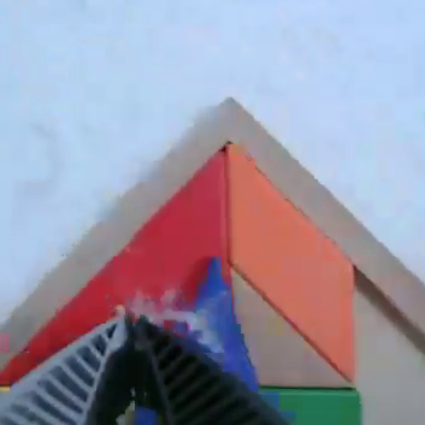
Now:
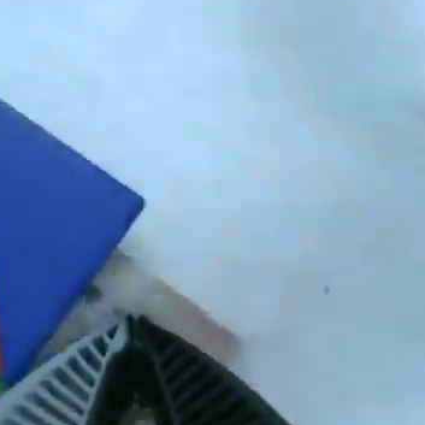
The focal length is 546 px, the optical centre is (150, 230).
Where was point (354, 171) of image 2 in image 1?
out of view
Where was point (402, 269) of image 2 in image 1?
out of view
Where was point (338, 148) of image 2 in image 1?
out of view
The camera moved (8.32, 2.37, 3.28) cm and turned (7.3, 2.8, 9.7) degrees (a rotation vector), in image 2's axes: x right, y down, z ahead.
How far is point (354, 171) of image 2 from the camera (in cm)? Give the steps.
Match in image 1: out of view, so can't triangulate
Estimated depth ≈ 11.9 cm
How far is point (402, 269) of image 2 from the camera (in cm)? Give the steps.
Match in image 1: out of view, so can't triangulate
Estimated depth ≈ 11.9 cm
